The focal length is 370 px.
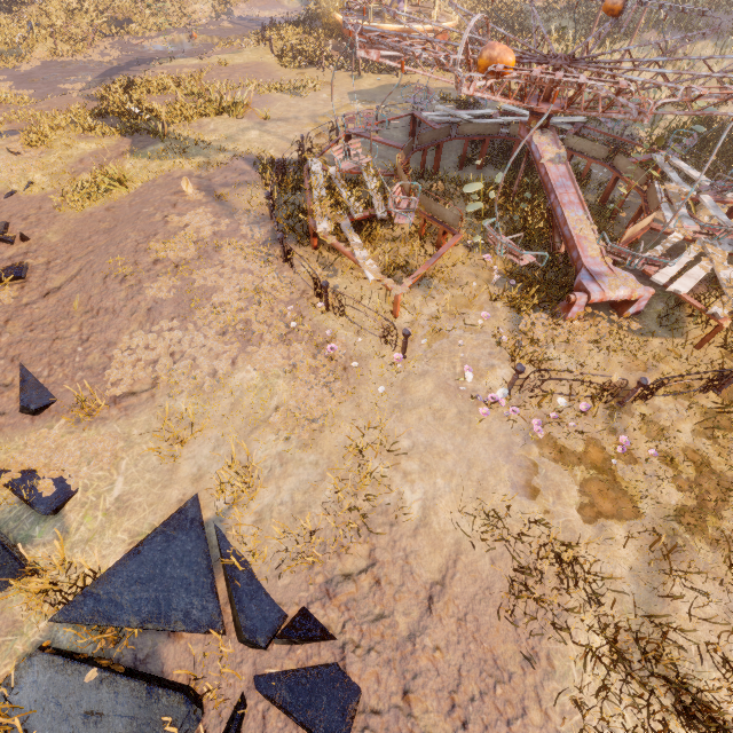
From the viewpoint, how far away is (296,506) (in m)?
5.37

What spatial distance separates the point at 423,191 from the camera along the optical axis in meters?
12.0

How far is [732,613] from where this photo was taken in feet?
15.1

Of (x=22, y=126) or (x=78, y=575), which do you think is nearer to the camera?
(x=78, y=575)

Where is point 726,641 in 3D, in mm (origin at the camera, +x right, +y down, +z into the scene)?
(4346, 3323, 4422)

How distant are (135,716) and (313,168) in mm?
11300

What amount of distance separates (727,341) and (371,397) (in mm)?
7516

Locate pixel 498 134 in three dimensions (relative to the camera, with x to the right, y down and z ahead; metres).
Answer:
(4.55, -7.97, 12.59)

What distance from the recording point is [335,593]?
481 cm

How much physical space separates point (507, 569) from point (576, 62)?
10.6 m

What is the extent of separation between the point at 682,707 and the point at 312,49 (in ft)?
94.8

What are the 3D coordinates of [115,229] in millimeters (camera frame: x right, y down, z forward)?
(-6817, -3711, 9938)

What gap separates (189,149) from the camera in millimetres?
12789

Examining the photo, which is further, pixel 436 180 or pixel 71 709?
pixel 436 180

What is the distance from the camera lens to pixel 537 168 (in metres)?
9.09

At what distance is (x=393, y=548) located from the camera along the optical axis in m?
4.94

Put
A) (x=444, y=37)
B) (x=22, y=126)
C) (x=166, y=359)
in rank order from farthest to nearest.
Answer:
1. (x=444, y=37)
2. (x=22, y=126)
3. (x=166, y=359)

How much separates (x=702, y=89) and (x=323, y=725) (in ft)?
29.1

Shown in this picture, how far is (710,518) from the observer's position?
5320mm

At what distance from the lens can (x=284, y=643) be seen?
4.44m

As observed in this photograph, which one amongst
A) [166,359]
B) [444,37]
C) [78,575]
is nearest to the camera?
[78,575]

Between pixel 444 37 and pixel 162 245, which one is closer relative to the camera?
pixel 162 245

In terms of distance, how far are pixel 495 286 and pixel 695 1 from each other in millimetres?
31094
